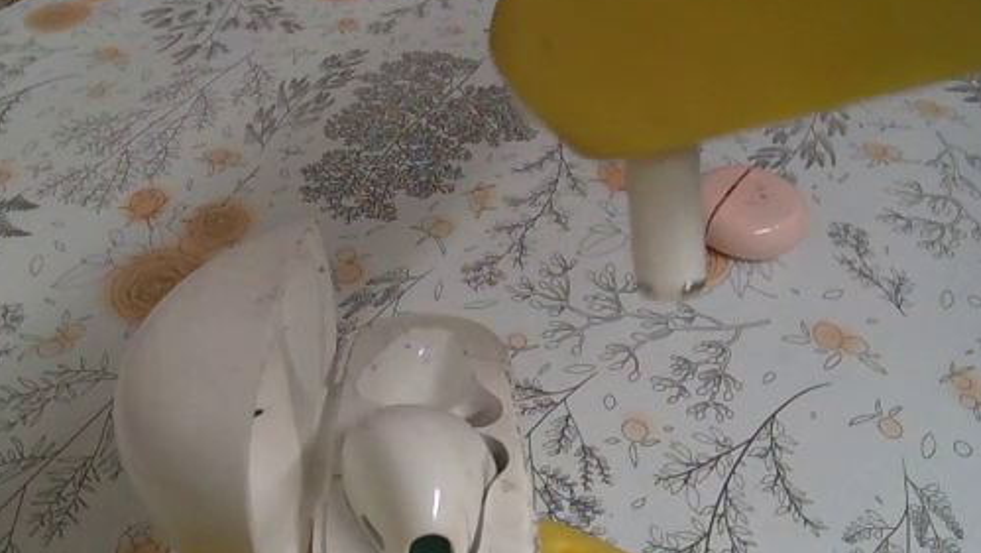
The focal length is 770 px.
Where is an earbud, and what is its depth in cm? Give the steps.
Pixel: (421, 471)
Edges: (340, 469), (481, 512)
Size in pixels = √((481 − 340)² + (512 − 469)²) = 147 px
True size ≈ 1.3 cm
Depth = focal length × true size ÷ size in pixels = 770 × 1.3 ÷ 147 = 6.8 cm
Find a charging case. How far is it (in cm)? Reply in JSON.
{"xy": [236, 404], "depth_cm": 6.1}
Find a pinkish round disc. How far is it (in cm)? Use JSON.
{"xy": [757, 211], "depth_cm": 31.6}
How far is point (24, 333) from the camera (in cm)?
29.9
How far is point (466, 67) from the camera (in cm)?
43.6
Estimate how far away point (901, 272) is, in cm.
31.9
